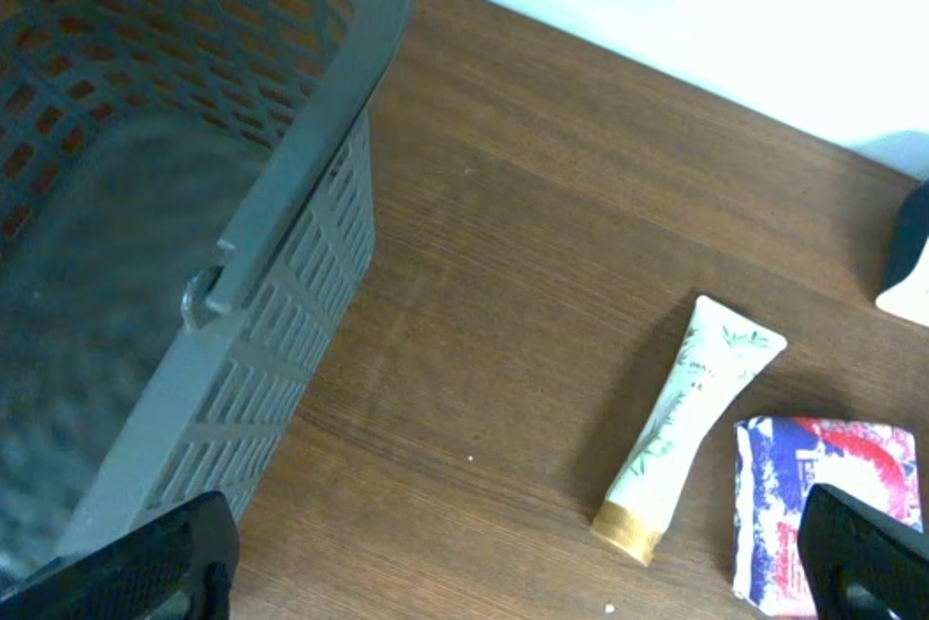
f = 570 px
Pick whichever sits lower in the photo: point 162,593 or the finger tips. point 162,593
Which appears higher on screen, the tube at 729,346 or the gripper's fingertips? the tube at 729,346
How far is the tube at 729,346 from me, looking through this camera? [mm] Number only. 455
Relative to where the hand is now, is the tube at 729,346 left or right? right
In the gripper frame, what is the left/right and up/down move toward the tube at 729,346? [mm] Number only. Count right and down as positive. 164, 147
